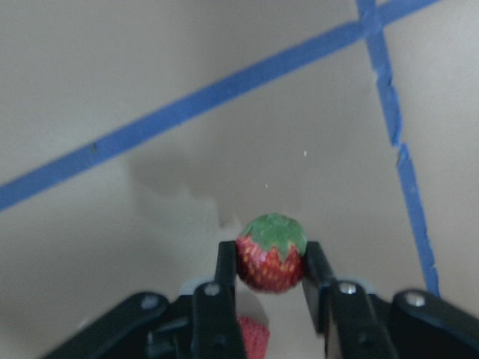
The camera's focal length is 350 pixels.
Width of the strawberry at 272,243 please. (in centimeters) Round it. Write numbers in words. Three centimetres
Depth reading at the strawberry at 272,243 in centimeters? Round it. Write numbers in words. Thirteen centimetres
